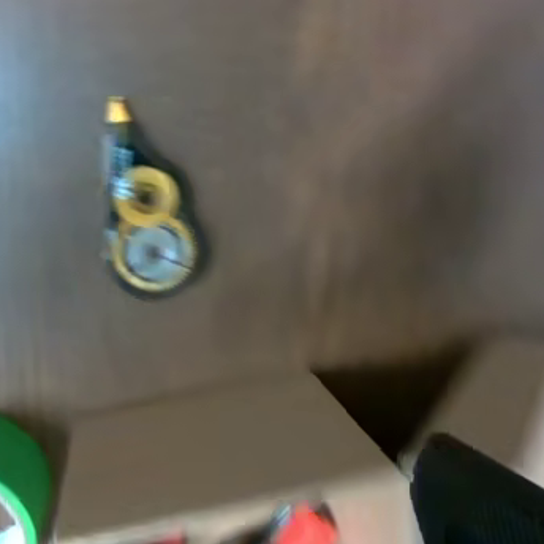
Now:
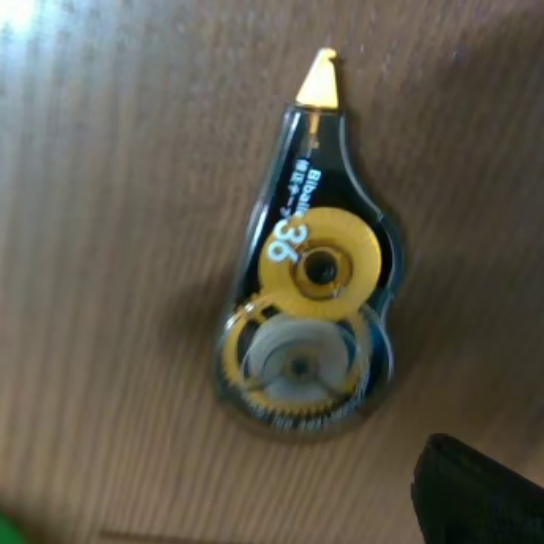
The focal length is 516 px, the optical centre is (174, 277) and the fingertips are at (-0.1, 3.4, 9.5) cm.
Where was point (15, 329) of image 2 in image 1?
out of view
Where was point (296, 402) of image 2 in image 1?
[160, 274]
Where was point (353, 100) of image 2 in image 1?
[138, 116]
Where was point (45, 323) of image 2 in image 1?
[13, 274]
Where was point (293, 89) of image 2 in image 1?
[107, 118]
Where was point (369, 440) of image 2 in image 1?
[210, 286]
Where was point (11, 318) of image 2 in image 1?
out of view
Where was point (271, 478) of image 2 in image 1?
[165, 331]
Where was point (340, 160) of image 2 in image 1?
[141, 144]
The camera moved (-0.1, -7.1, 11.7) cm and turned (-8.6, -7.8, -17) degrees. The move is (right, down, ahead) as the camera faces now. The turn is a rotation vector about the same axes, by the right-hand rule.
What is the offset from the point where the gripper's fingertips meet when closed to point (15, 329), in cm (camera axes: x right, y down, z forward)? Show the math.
Same point in image 1: out of view, so can't triangulate
Estimated depth ≈ 14.4 cm
Right of the camera = (x − centre x) × depth / focal length = (15 − 174) × 14.4 / 516 = -4.4 cm
Down from the camera = (y − centre y) × depth / focal length = (329 − 277) × 14.4 / 516 = 1.5 cm
From the fingertips = (right, down, depth) − fingertips = (-4.4, 1.5, 14.4) − (-0.1, 3.4, 9.5) = (-4.3, -1.9, 4.9) cm
Would closing now pinch that exact spot? no
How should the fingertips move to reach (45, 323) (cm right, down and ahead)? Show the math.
Same point in image 1: (13, 274)
Lens distortion: small
Corrected for the turn = (13, 274) rotated by (8.6, 7.8, 17) degrees = (103, 162)
Shift in y = 162 − 323 = -161 px
Pixels from centre = 162 − 277 = -115 px
Depth = (focal length × move down − pixels from centre × move ahead) / shift = (516 × (-7.1) − (-115) × 11.7) / (-161) = (-3663.6 − (-1345.5)) / (-161) = -2318.1 / (-161) = 14.4 cm
Right of the camera = (x − centre x) × depth / focal length = (45 − 174) × 14.4 / 516 = -3.6 cm
Down from the camera = (y − centre y) × depth / focal length = (323 − 277) × 14.4 / 516 = 1.3 cm
From the fingertips = (right, down, depth) − fingertips = (-3.6, 1.3, 14.4) − (-0.1, 3.4, 9.5) = (-3.5, -2.1, 4.9) cm
Would closing now pinch that exact spot? no
